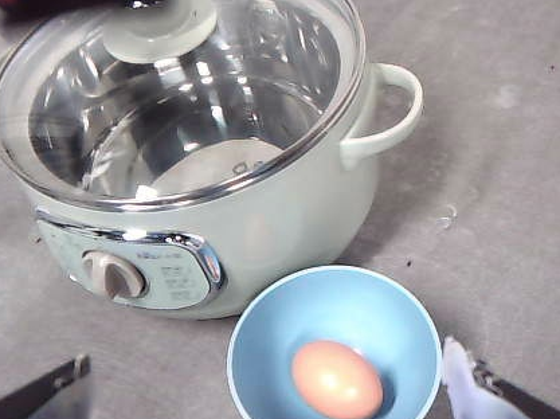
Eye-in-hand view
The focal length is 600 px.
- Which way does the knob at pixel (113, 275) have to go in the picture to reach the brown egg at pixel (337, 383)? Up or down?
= down
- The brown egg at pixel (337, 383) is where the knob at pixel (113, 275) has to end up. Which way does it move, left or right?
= right
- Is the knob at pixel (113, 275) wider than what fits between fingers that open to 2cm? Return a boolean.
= true
